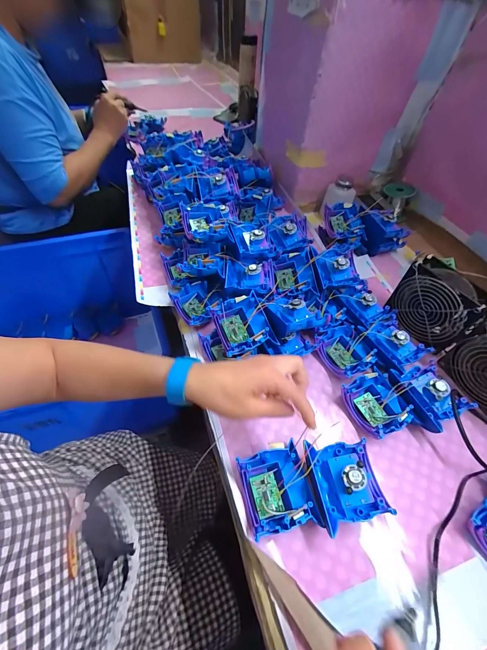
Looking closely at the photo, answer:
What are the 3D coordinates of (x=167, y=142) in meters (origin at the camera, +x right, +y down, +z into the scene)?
(-0.177, -0.425, 0.659)

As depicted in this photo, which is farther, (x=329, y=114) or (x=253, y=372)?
(x=329, y=114)

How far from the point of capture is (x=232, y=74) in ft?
4.769

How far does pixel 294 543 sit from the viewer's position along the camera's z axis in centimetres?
31.7

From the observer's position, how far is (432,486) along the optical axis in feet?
1.182

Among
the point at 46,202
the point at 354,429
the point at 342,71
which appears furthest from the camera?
the point at 46,202

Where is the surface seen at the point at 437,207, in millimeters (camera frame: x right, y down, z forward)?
(462, -278, 673)

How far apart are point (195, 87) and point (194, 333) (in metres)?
1.304

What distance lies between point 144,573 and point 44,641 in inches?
9.63

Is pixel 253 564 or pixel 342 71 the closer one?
pixel 253 564

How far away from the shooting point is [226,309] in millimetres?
434

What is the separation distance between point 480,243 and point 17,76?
1046mm

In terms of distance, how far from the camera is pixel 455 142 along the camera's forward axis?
1.979 feet

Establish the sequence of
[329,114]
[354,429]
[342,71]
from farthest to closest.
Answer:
[329,114]
[342,71]
[354,429]

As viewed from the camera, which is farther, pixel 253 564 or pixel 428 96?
pixel 428 96

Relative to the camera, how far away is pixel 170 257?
55.2 cm

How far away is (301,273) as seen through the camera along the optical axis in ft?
1.694

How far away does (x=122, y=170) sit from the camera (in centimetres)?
80.8

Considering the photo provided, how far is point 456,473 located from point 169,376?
0.389 metres

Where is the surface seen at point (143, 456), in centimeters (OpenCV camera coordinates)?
(-18.8, 24.8, 53.5)

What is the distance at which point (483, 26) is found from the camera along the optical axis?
50.7cm

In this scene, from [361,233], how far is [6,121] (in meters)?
0.831

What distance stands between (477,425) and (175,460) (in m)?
0.507
